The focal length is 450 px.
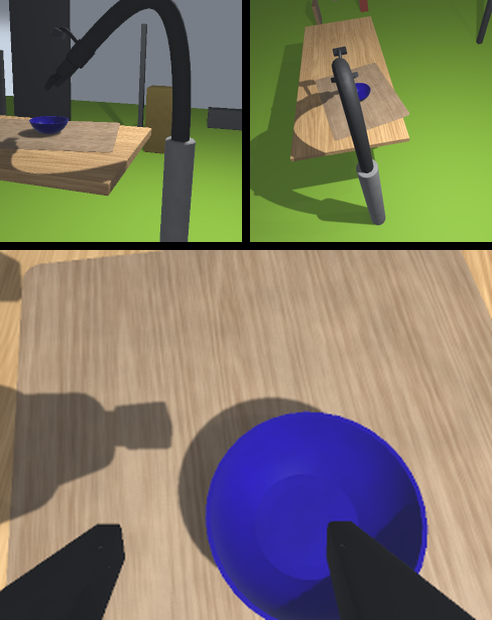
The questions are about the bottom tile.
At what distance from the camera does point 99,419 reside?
336 mm

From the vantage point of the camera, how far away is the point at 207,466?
0.33 metres

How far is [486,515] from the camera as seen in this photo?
0.32m

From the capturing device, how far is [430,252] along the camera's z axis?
40.1 cm

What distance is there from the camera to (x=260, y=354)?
0.36 m

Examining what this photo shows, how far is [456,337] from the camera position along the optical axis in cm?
36.8

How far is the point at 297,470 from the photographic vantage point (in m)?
0.32
